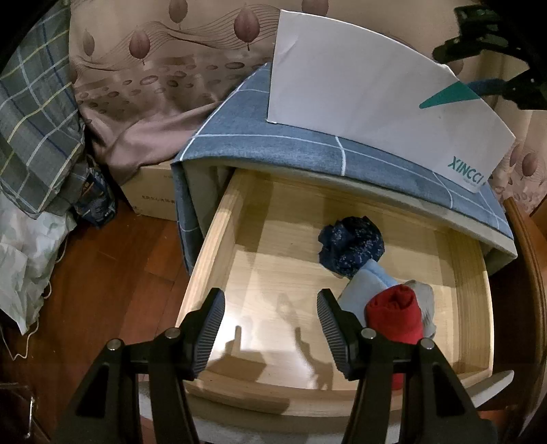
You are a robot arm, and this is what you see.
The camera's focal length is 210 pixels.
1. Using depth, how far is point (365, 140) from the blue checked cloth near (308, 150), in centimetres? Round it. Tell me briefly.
The blue checked cloth near (308, 150) lies at a distance from point (365, 140) of about 8 cm.
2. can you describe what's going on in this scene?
a wooden drawer is pulled out from under a table, with a few bunched-up fabric items in its right half. a big white box sits on the blue tablecloth above, and black gripper fingers reach in from the bottom. there's a patterned curtain behind and a dark wood floor on the left.
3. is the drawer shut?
no, it's open
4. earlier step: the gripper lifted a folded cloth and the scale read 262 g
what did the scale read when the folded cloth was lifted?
262 g
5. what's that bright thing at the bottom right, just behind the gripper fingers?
a bundled-up red cloth
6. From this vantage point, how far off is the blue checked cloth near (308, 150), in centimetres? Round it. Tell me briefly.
The distance from the camera to the blue checked cloth near (308, 150) is 15 cm.
